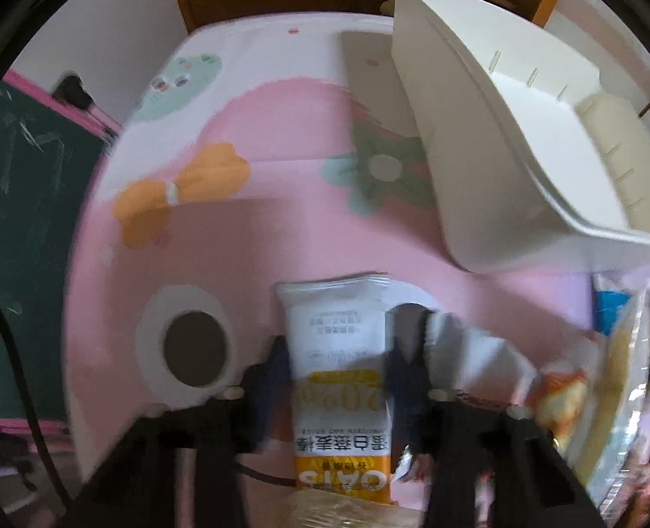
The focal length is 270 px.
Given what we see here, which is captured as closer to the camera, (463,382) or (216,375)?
(463,382)

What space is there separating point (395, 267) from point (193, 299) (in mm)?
111

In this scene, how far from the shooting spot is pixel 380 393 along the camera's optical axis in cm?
10.2

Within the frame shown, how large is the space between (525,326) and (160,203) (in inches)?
9.68

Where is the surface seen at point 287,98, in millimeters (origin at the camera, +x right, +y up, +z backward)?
(-29, 127, -175)

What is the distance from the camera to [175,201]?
151 millimetres

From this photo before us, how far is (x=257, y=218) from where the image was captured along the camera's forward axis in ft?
0.479

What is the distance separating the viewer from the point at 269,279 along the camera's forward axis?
13.6 cm

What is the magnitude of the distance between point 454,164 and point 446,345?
8.4cm

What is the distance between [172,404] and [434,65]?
0.758 ft

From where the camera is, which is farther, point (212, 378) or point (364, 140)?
point (364, 140)

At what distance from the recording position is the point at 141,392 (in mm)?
118

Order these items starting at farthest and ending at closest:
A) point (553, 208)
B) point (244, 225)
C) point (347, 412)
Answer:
point (244, 225) → point (347, 412) → point (553, 208)

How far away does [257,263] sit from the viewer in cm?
13.8

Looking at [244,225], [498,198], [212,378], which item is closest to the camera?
[498,198]

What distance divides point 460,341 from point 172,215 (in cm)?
17.6

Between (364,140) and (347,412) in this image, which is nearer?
(347,412)

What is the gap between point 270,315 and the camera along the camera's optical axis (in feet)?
0.429

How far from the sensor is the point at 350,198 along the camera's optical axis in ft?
0.487

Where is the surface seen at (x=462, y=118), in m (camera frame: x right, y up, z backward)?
(0.057, 0.062, -0.090)

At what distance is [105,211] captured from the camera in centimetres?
15.3

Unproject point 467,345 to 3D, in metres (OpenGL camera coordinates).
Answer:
(0.062, -0.035, -0.100)

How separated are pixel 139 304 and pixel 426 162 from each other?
20.1 centimetres
